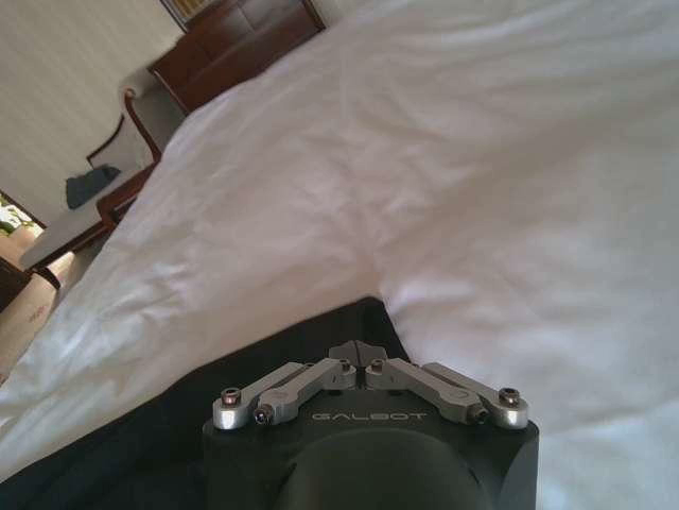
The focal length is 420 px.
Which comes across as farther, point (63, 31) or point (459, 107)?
point (63, 31)

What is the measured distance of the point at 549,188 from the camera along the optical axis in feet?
1.027

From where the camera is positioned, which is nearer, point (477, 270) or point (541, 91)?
point (477, 270)

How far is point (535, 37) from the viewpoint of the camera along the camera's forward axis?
493 millimetres

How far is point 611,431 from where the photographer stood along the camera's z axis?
188mm

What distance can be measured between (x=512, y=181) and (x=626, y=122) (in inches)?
3.56

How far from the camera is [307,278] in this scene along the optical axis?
417mm

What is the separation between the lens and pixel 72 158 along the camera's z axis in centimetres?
360.7

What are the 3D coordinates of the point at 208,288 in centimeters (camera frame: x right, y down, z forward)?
(-15.6, 3.7, 51.4)

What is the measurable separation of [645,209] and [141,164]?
126.13 inches

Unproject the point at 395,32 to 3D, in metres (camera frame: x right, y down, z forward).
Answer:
(0.116, -0.434, 0.795)

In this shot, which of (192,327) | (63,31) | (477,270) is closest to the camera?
(477,270)

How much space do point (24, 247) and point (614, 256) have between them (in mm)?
5820

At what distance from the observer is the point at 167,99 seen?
120.49 inches

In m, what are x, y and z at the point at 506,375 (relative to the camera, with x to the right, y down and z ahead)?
(0.095, 0.064, 0.229)

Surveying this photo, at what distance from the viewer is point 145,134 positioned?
2781 mm

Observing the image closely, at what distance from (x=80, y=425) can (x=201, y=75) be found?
2.859 meters

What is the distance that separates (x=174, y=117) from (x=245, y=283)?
304.7 cm

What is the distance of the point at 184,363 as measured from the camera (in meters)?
0.429

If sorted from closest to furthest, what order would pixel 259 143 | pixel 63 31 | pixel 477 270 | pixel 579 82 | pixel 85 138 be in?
pixel 477 270 → pixel 579 82 → pixel 259 143 → pixel 63 31 → pixel 85 138

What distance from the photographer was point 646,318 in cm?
21.2

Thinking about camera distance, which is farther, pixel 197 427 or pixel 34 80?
pixel 34 80

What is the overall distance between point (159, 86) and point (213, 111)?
1963mm
